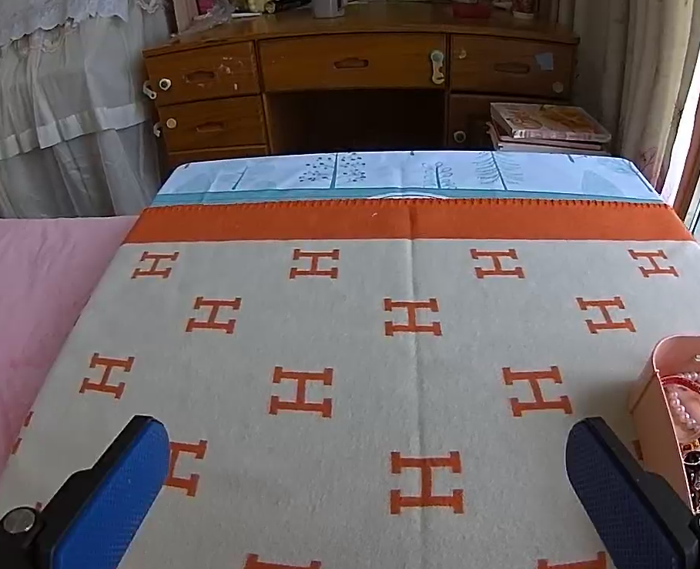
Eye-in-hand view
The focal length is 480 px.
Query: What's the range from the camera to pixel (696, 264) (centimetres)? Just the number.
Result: 41.3
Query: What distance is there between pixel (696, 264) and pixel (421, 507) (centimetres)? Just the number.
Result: 39.5
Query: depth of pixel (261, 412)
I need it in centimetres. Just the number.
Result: 33.2
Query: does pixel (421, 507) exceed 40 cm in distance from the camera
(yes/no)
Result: no
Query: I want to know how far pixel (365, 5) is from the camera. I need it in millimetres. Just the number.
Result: 1370
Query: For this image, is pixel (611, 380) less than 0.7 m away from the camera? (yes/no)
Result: yes
